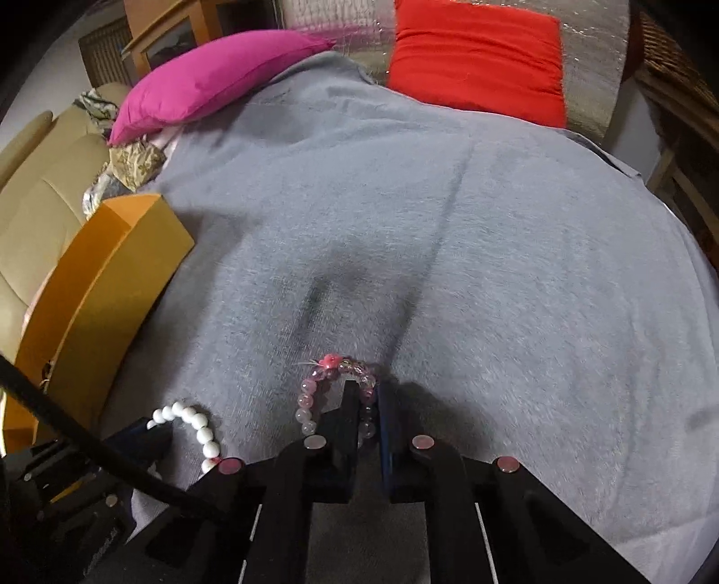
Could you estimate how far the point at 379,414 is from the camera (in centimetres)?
9.4

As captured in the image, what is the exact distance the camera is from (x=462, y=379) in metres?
0.13

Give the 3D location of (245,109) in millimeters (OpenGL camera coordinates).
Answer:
(-191, 332, -321)

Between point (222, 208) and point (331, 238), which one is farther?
point (222, 208)

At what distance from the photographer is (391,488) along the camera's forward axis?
6.1 cm

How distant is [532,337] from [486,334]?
0.093 feet

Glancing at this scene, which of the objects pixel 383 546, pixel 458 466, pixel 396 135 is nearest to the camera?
pixel 458 466

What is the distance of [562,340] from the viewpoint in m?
0.13

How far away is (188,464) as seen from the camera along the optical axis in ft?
0.39

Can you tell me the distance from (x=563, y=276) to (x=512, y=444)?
0.389 ft

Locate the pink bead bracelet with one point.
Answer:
(332,386)

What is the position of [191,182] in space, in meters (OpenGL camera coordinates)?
(-0.242, 0.188, -0.299)

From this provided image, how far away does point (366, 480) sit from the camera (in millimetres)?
108

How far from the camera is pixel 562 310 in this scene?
0.14m

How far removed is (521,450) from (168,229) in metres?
0.28

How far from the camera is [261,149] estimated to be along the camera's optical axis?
12.43 inches

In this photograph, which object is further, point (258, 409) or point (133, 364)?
point (133, 364)

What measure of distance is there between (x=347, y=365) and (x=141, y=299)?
0.594 feet
